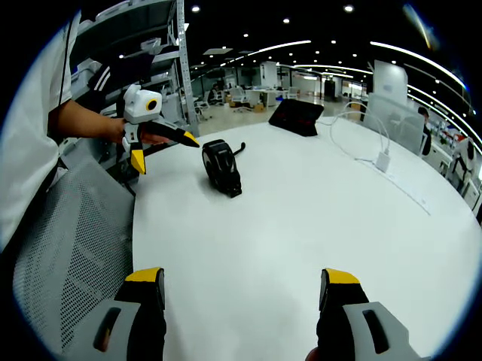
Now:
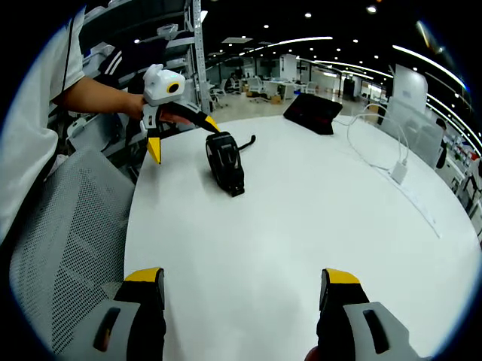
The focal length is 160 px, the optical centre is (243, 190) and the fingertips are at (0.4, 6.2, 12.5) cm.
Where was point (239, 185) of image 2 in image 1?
[237, 187]
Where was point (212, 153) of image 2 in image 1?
[210, 159]
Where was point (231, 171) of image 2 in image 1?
[228, 174]
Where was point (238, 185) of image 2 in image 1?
[236, 186]
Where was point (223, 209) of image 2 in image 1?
[222, 211]
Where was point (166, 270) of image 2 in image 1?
[166, 270]
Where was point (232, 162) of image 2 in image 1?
[229, 166]
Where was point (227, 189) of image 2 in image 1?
[226, 191]
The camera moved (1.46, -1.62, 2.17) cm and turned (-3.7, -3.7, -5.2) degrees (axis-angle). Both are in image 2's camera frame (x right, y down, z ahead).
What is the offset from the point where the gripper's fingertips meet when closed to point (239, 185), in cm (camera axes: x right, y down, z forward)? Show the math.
Match in image 1: (237, 187)
Lens distortion: small
Corrected for the turn = (237, 187) rotated by (3.7, 3.7, 5.2) degrees = (248, 177)
Shift in x = 248 - 239 = 9 px, too small to triangulate
Estimated depth: about 26.2 cm
Right of the camera = (x - centre x) * depth / focal length = (239 - 243) * 26.2 / 160 = -0.7 cm
Down from the camera = (y - centre y) * depth / focal length = (185 - 190) * 26.2 / 160 = -0.8 cm
From the fingertips = (right, down, depth) - fingertips = (-0.7, -0.8, 26.2) - (0.4, 6.2, 12.5) = (-1.1, -7.0, 13.7) cm
Between the fingers? no
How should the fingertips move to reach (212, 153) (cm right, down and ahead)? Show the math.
Match in image 1: (210, 159)
Lens distortion: too large to triangulate
Estimated depth: about 25.2 cm
Right of the camera: about -5.1 cm
Down from the camera: about -6.2 cm
From the fingertips = (right, down, depth) - fingertips = (-5.1, -6.2, 25.2) - (0.4, 6.2, 12.5) = (-5.5, -12.4, 12.7) cm
Between the fingers? no
